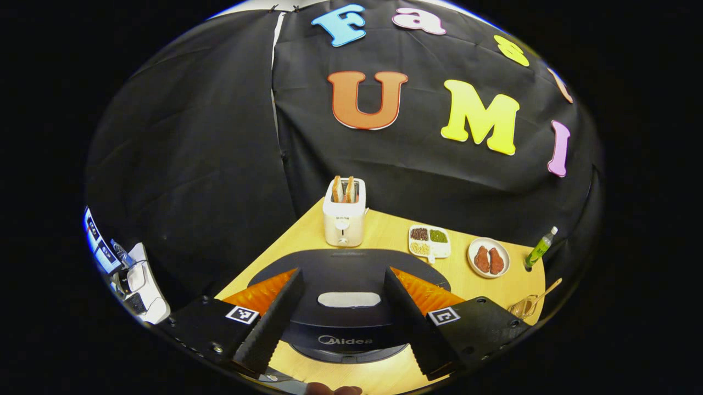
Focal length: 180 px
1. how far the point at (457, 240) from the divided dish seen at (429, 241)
approximately 129 millimeters
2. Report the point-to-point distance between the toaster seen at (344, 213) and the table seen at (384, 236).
approximately 201 millimeters
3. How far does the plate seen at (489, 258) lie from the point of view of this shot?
approximately 433 millimeters
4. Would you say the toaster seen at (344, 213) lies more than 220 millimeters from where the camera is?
yes
